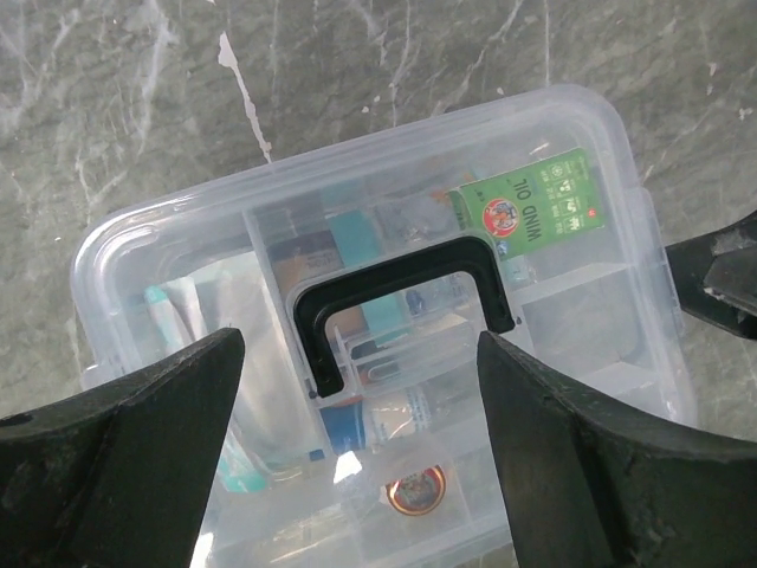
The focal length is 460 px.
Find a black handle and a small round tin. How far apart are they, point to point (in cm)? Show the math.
Black handle: pixel (396, 273), depth ≈ 17.0 cm
Small round tin: pixel (414, 489), depth ≈ 19.6 cm
Gap across the image ≈ 9.1 cm
Depth gap = 19.6 − 17.0 = 2.6 cm
Total distance = √(gap across the image² + depth gap²) = √(9.1² + 2.6²) = 9.5 cm
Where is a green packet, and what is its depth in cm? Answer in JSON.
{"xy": [531, 213], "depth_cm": 18.5}
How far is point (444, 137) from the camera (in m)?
0.174
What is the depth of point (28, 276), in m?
0.274
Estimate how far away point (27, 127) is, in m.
0.271
